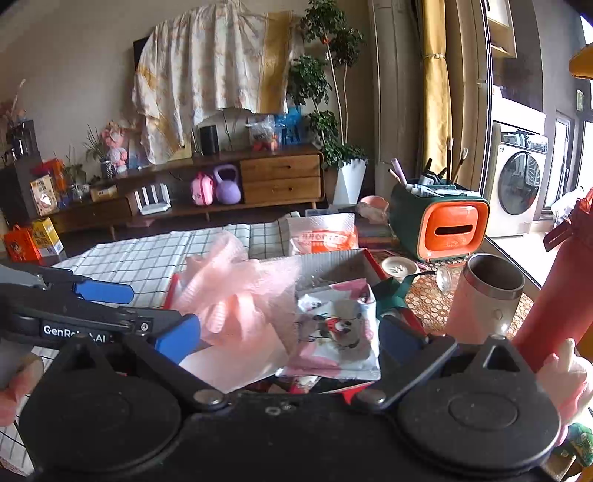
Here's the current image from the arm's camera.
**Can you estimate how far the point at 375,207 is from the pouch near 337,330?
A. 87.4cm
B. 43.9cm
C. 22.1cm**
B. 43.9cm

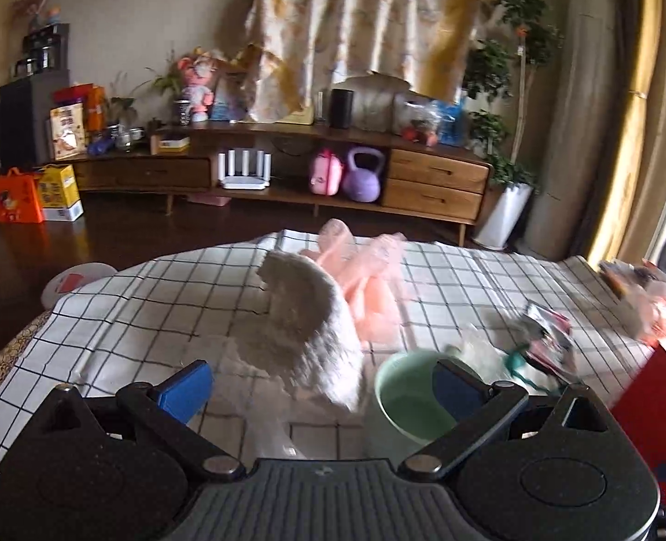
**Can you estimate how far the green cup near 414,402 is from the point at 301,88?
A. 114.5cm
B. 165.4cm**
B. 165.4cm

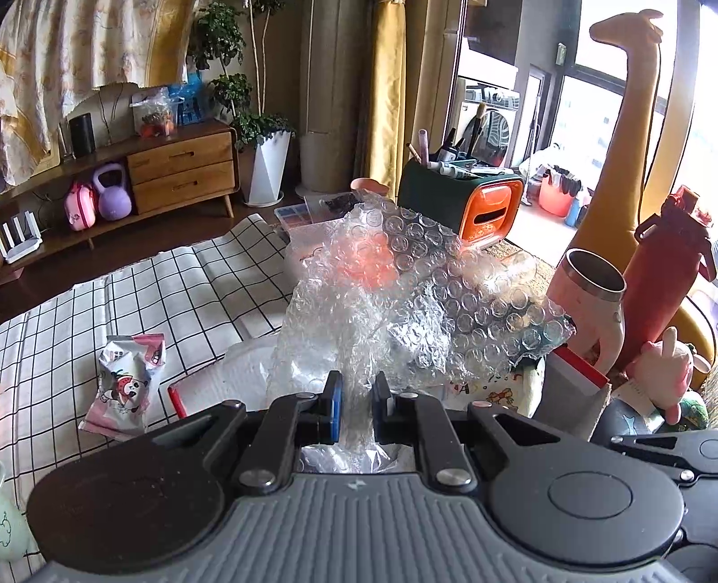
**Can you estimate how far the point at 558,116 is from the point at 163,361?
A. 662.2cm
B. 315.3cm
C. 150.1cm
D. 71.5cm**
B. 315.3cm

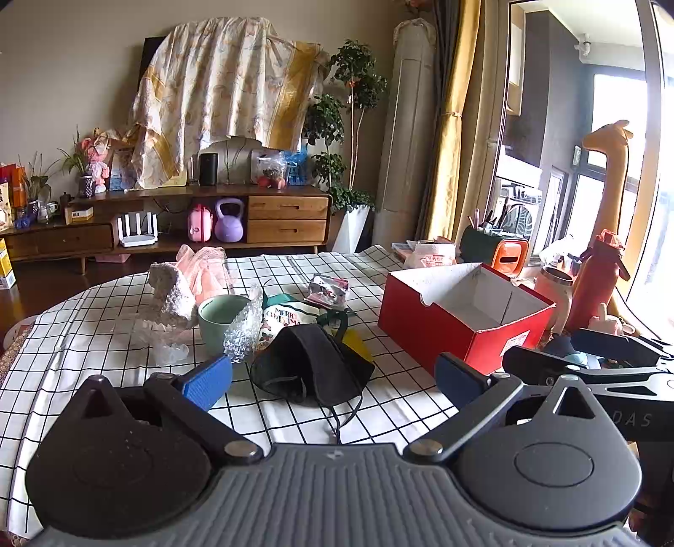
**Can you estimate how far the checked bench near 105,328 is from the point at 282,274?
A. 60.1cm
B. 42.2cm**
B. 42.2cm

